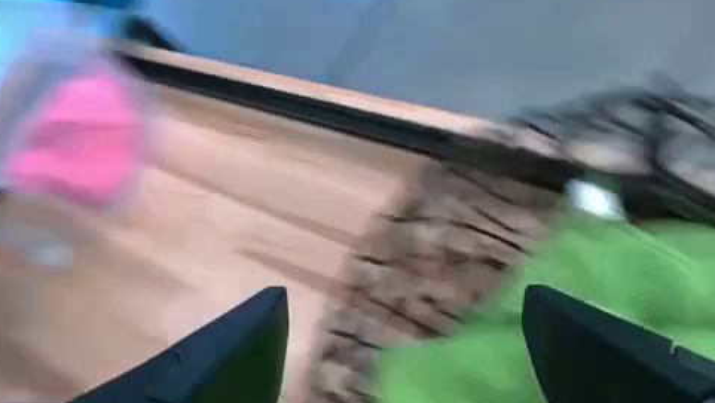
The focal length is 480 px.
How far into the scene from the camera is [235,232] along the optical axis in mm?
456

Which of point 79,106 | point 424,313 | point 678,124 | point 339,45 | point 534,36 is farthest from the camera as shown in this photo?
point 339,45

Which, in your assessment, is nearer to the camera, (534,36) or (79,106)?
(79,106)

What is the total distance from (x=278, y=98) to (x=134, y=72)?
0.23 m

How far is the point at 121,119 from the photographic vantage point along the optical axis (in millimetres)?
520

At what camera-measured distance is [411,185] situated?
401mm

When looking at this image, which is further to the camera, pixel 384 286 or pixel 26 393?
pixel 26 393

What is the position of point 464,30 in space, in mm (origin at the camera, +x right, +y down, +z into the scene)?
(334, -530, 1511)

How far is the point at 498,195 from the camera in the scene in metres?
0.37

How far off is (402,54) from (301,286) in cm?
130.0

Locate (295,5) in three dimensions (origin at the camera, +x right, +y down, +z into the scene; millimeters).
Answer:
(-235, -742, 1862)

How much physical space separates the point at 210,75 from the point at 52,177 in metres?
0.19

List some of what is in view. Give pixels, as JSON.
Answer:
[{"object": "round wire basket", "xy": [388, 253]}]

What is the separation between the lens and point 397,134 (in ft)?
1.37

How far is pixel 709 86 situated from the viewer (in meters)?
1.16

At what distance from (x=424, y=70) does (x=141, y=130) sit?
111.7cm

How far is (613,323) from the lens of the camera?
83 mm

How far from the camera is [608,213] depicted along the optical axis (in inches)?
9.90
